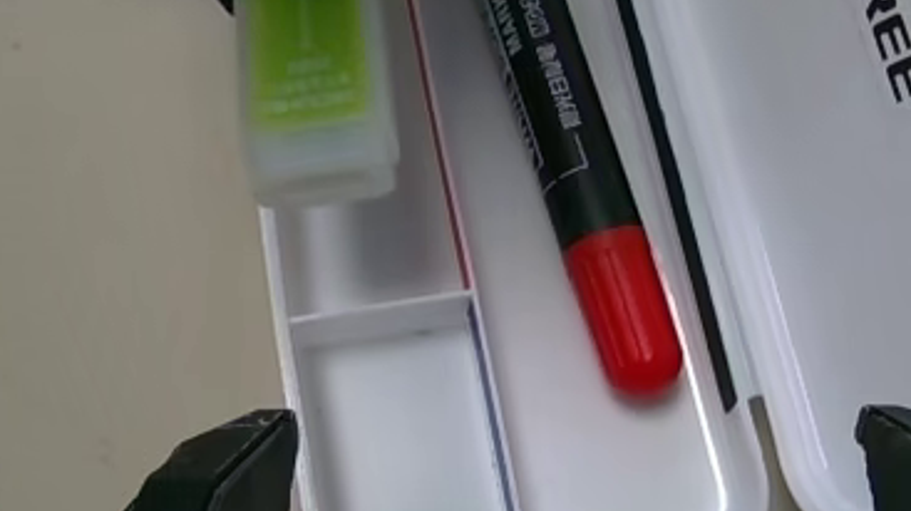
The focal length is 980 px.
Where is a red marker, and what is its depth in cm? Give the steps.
Position in the image: (549, 80)
Endpoints: (528, 145), (606, 119)
Size in pixels = sqrt((606 - 528)**2 + (145 - 119)**2) = 82 px
Physical size ~ 1.7 cm
Depth = focal length * physical size / size in pixels = 980 * 1.7 / 82 = 20.3 cm
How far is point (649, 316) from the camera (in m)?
0.193
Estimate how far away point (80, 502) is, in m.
0.184
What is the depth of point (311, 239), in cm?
19.8
